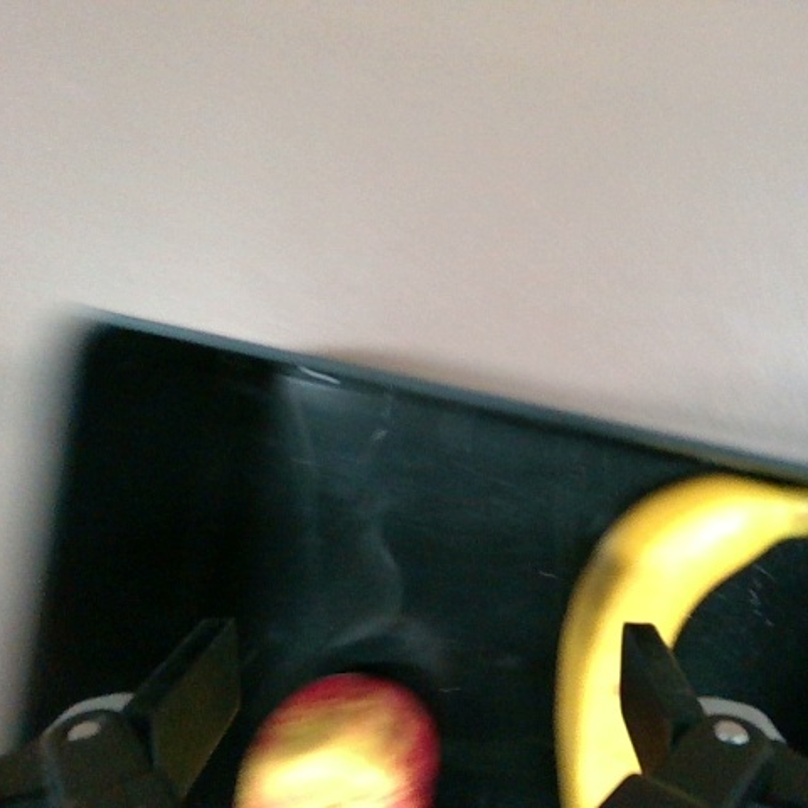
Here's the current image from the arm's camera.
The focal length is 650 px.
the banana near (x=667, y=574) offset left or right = 8 centimeters to the right
